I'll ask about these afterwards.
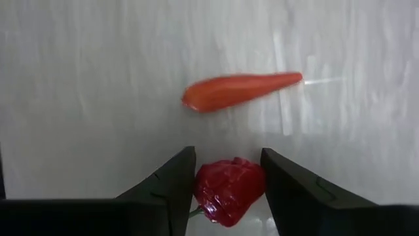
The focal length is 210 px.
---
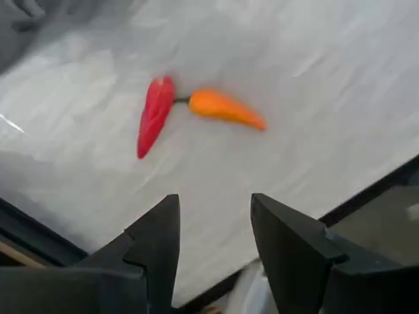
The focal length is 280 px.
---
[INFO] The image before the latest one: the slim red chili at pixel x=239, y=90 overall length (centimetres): 6.1
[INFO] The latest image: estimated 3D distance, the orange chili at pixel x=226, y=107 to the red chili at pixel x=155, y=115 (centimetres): 4.2
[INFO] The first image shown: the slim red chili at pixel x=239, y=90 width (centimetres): 1.4
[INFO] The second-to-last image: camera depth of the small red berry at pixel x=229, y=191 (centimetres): 9.1
